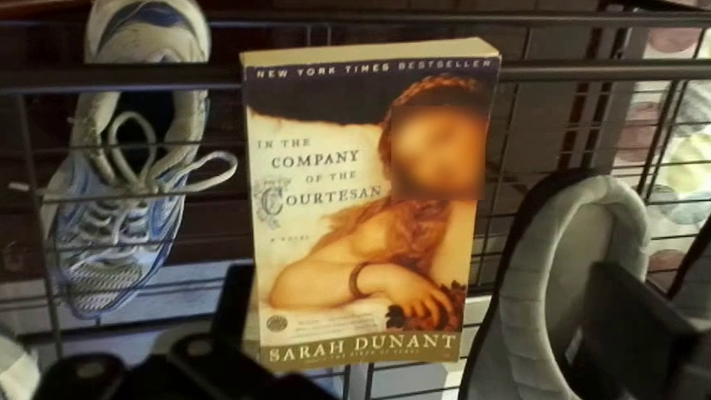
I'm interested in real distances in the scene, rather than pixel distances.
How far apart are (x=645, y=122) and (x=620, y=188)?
47.3 centimetres

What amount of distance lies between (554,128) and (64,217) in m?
0.586

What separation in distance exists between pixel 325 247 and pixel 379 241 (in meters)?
0.033

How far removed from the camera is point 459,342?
16.15 inches

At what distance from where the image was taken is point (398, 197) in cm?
34.9

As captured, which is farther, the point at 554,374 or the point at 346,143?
the point at 554,374

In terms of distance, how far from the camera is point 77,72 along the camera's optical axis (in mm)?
294

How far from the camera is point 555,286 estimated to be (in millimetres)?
428

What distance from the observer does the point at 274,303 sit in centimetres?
36.2

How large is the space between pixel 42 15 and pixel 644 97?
703 millimetres

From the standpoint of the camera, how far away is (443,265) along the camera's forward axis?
15.00 inches

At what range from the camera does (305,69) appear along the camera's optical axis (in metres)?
0.299

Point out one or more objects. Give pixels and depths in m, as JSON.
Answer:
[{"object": "book", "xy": [346, 239], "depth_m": 0.354}]

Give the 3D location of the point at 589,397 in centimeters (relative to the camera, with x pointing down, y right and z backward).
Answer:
(13.9, 16.3, -44.0)

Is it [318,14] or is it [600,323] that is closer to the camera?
[600,323]

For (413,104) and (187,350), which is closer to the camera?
(187,350)

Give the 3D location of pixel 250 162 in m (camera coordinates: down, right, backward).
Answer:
(-0.020, -0.055, -0.316)

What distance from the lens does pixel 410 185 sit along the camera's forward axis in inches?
13.69
